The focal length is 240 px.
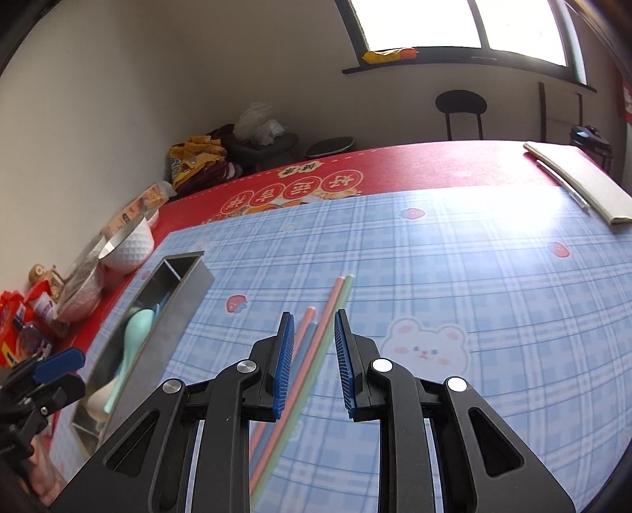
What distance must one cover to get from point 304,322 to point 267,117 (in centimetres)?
104.0

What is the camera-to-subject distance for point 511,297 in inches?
5.83

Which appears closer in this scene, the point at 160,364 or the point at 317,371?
the point at 317,371

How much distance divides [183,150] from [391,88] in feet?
3.217

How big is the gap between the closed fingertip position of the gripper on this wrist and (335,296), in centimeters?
8.1

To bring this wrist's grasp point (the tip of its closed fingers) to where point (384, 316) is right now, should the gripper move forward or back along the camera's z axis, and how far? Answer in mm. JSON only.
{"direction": "forward", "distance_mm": 54}

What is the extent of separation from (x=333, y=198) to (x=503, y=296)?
265 millimetres

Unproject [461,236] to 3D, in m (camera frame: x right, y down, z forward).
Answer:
(0.152, -0.026, 0.214)

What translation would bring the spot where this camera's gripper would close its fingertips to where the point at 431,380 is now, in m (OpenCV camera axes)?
(0.078, 0.042, 0.005)

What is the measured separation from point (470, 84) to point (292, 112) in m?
0.900

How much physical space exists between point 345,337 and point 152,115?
121.1 centimetres

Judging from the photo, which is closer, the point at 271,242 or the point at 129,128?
the point at 271,242

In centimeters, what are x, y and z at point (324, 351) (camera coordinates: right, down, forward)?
(1.0, 6.7, 17.5)

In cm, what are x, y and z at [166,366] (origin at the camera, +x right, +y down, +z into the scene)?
(-15.4, 11.0, 20.8)

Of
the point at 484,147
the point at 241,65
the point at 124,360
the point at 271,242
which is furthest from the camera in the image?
the point at 241,65

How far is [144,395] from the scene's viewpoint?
0.566 feet

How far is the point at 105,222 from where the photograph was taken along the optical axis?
2.079 feet

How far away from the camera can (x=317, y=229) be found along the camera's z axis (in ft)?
0.991

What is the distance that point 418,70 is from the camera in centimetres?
76.4

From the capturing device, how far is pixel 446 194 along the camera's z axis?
273 mm

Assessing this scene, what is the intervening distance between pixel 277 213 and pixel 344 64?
975mm

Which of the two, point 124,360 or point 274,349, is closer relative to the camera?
point 274,349

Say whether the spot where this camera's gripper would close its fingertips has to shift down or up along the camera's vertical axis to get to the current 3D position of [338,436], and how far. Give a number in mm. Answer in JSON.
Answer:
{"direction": "down", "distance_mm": 75}

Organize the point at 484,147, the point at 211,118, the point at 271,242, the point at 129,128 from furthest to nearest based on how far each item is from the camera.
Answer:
the point at 211,118
the point at 129,128
the point at 484,147
the point at 271,242

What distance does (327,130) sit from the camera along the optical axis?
42.64 inches

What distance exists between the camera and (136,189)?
0.756m

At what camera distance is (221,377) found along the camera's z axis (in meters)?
0.071
